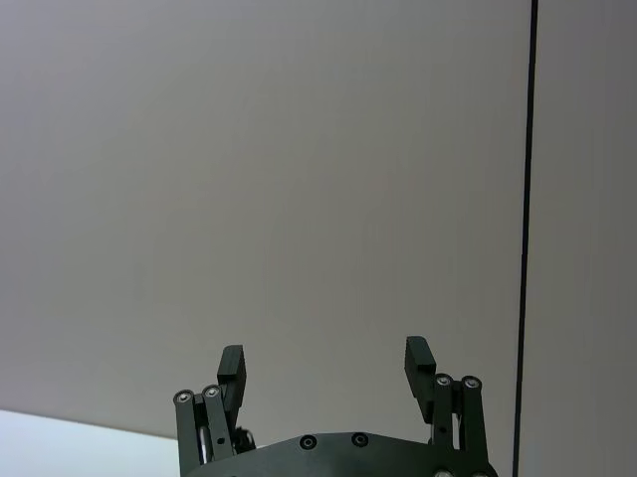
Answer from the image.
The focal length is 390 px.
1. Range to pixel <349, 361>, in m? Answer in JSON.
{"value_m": 0.351}
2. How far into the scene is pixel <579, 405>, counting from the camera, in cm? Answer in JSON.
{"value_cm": 29.8}
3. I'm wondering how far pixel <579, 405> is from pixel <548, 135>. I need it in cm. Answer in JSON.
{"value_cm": 20.6}
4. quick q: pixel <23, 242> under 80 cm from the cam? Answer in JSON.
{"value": true}
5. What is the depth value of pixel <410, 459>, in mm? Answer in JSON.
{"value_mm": 91}
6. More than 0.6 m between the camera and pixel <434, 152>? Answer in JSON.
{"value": false}
